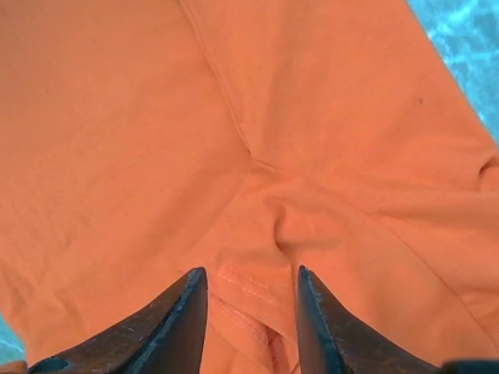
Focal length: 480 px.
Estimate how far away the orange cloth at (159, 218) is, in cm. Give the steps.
Physical size: about 30.7 cm
Edges: (13, 328), (417, 24)
Apparent size = sqrt((417 - 13)^2 + (328 - 24)^2) = 506 px
Distance from the camera = focal length * physical size / apparent size = 480 * 30.7 / 506 = 29.1 cm
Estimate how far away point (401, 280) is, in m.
0.26
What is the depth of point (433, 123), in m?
0.27
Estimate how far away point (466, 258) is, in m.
0.26
